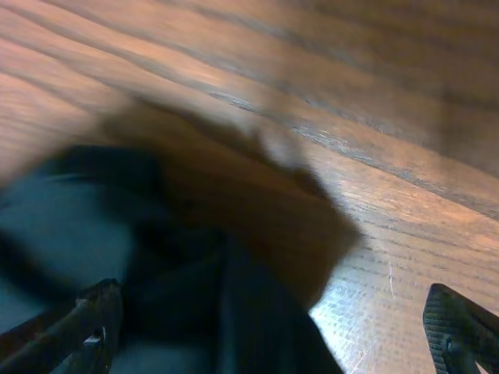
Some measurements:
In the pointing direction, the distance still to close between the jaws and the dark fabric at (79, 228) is 3.3 centimetres.
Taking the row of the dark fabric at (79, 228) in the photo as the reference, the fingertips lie below it.
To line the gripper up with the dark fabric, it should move 7.1 centimetres to the left and 0.6 centimetres up.
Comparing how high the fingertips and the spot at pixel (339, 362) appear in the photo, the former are higher.
